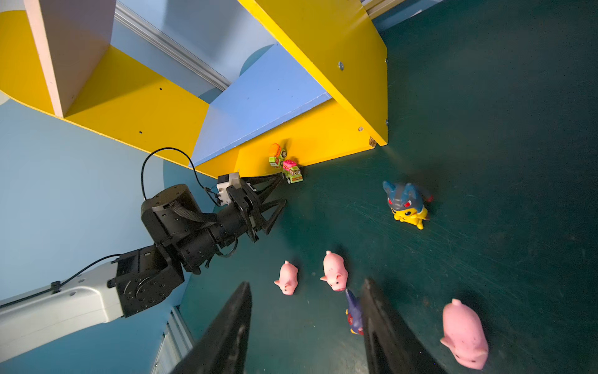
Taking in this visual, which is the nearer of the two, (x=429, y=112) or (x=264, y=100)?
(x=429, y=112)

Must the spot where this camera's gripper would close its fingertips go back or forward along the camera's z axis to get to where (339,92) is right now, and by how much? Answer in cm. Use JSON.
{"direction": "forward", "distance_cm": 15.0}

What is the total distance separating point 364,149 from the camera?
35.6cm

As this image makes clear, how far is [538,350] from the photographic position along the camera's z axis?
0.17m

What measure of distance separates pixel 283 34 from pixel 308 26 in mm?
42

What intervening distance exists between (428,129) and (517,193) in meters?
0.12

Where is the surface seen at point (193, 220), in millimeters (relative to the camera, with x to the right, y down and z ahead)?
(-165, 65, 326)

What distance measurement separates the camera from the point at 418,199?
230mm

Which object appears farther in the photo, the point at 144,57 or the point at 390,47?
the point at 144,57

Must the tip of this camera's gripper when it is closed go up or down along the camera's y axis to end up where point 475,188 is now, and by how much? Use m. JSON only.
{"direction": "up", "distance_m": 0.037}

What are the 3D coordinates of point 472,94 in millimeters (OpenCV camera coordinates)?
(224, -98, 271)

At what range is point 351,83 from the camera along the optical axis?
0.876ft

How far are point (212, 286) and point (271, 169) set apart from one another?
32.9 centimetres

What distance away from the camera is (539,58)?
0.770ft

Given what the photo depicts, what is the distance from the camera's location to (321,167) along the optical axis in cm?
41.7

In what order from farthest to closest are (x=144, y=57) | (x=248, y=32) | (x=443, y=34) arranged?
(x=144, y=57), (x=248, y=32), (x=443, y=34)

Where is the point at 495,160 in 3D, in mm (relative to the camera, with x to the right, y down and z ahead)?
(218, -16, 232)

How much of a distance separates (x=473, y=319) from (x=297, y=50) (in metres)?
0.28

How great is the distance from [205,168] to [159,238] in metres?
0.32

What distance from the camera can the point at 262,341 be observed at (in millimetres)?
373

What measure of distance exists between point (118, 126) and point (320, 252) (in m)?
0.52

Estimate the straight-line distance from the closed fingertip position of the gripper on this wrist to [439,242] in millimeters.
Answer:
219

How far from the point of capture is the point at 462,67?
291 millimetres

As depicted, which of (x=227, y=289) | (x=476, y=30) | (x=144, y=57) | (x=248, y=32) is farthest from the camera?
(x=144, y=57)

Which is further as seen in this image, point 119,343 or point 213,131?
point 119,343

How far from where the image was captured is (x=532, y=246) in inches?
7.57

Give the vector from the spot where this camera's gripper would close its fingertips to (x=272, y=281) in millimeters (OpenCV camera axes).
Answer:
(-53, 140, 310)
